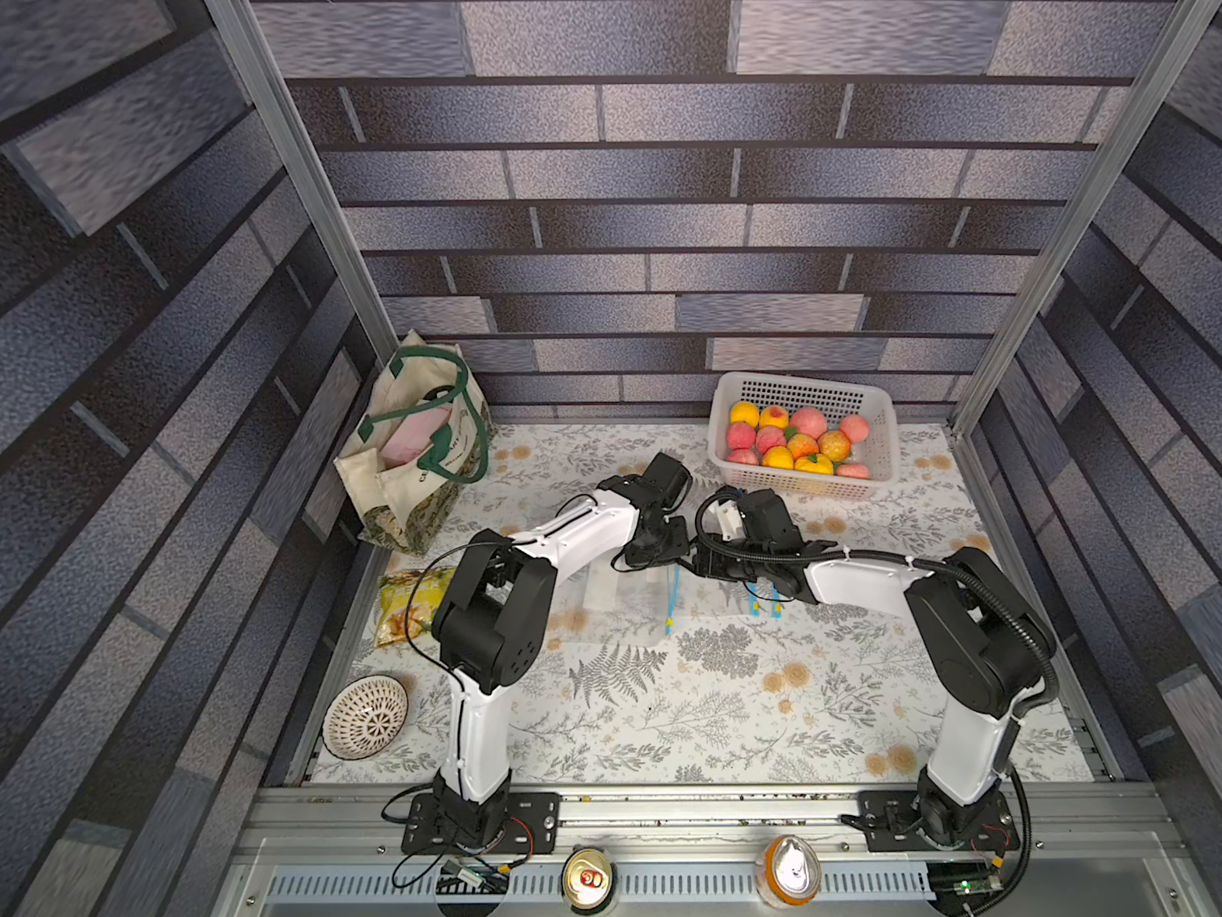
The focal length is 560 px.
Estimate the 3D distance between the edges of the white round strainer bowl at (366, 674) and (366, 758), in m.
0.114
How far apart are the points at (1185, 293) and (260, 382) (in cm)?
123.5
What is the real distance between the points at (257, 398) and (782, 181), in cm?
83.4
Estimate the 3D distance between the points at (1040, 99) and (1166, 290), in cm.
32.2
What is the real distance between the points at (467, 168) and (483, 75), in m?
0.134
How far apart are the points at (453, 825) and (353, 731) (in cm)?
23.3
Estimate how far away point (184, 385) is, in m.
0.646
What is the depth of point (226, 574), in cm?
71.3
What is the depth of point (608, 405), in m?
1.248
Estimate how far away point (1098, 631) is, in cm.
87.9
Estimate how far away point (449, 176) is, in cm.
87.6
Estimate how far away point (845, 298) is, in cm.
105.2
